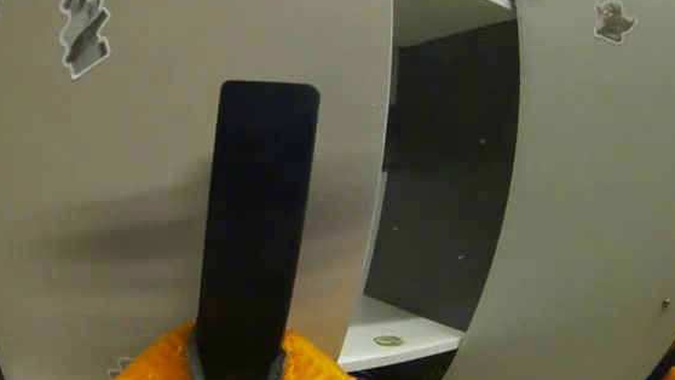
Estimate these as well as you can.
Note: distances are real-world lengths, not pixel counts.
Kindly provide the distance between the point at column 453, row 124 and the point at column 75, row 49.
Answer: 44.7 cm
What's the additional depth of the point at column 453, row 124 compared with the point at column 461, row 13?
Answer: 10.3 cm
Calculate the distance from the point at column 461, row 13 to the point at column 7, row 49.
Answer: 42.4 cm
The point at column 226, row 130 — depth?
Answer: 10.7 cm
